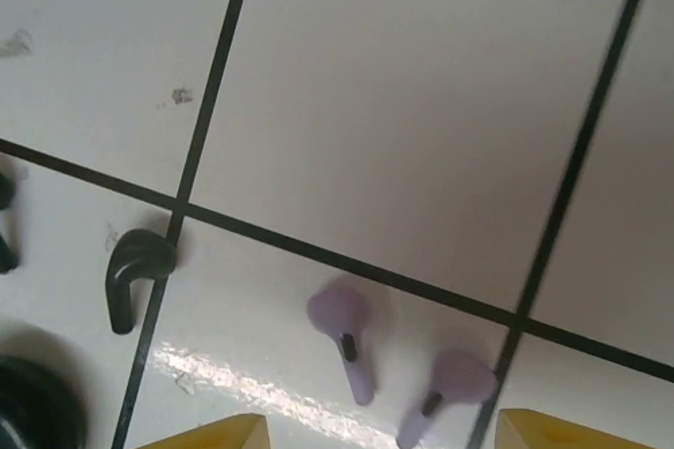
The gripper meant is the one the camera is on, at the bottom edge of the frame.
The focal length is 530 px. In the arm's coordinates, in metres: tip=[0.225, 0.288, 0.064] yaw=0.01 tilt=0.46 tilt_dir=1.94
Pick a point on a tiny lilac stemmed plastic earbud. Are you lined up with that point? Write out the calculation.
Tiny lilac stemmed plastic earbud: at (461, 378)
Spot straight below the gripper: (413, 362)
Gap right in the picture: about 0.013 m
Gap up in the picture: about -0.002 m
Picture right, in the arm's axes = (cos(yaw), sin(yaw)) = (cos(0.01), sin(0.01)) = (1.000, 0.010)
Picture up, in the arm's axes = (-sin(yaw), cos(yaw)) = (-0.010, 1.000)
Move = gap right * picture right + gap up * picture up = 0.013 * (1.000, 0.010) + (-0.002) * (-0.010, 1.000) = (0.013, -0.002) m
New position = tip + move = (0.225, 0.288) + (0.013, -0.002) = (0.238, 0.286) m
Distance to move = sqrt(0.013^2 + (-0.002)^2) = 0.013 m
Lined up (within 0.02 m)? 0.013 < 0.02, so yes
